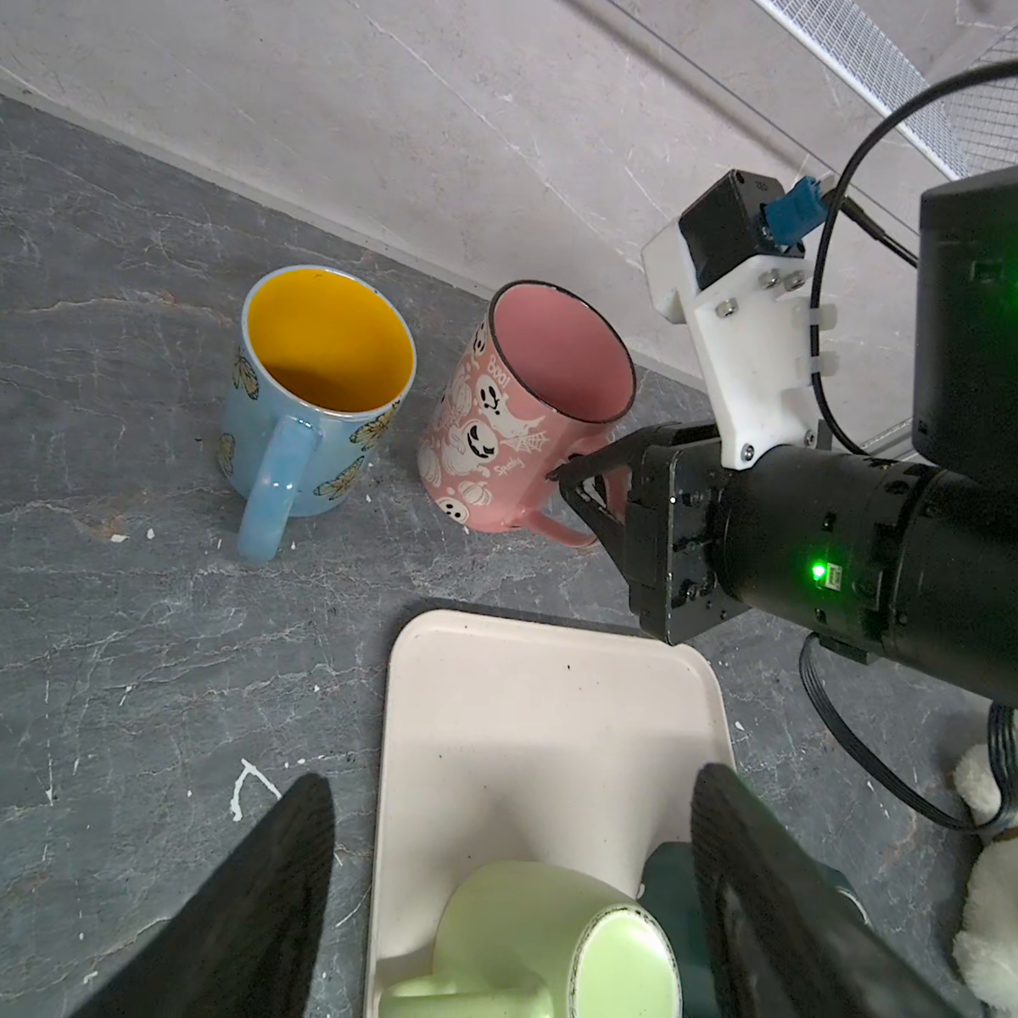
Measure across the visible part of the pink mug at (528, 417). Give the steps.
Physical size ≈ 13.5 cm
Edge pixels: (495, 532), (565, 290)
Size in pixels = √((565 - 495)² + (532 - 290)²) = 252 px
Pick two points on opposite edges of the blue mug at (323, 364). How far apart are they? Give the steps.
Physical size ≈ 13.1 cm
Edge pixels: (298, 517), (339, 271)
Size in pixels = √((339 - 298)² + (517 - 271)²) = 249 px
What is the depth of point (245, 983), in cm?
6.3
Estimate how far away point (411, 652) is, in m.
0.347
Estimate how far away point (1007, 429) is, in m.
0.122
